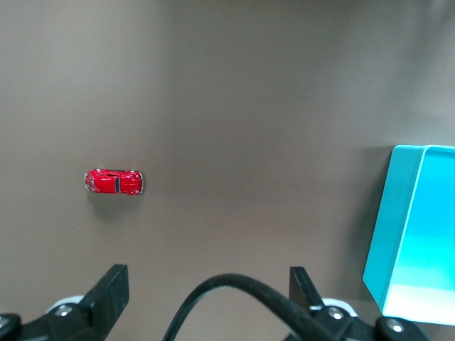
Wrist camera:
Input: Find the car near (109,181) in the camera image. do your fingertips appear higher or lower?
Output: lower
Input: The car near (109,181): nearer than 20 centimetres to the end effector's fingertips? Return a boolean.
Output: false
